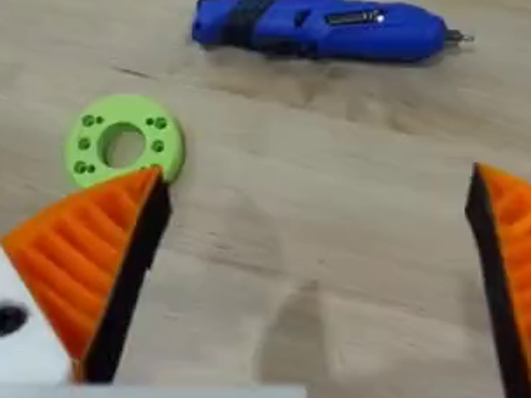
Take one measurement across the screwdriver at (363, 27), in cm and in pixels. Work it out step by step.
Physical size ≈ 22.1 cm
Edge pixels: (194, 19), (463, 33)
Apparent size = √((463 - 194)² + (33 - 19)²) = 269 px
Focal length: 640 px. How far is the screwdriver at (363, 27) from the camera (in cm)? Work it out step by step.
Distance from the camera = focal length · physical size / apparent size = 640 · 22.1 / 269 = 52.6 cm
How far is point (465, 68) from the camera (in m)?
0.54
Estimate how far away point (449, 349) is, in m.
0.46
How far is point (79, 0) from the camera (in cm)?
56.7
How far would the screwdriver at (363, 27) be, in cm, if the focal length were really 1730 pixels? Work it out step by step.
Distance from the camera = focal length · physical size / apparent size = 1730 · 22.1 / 269 = 142.1 cm
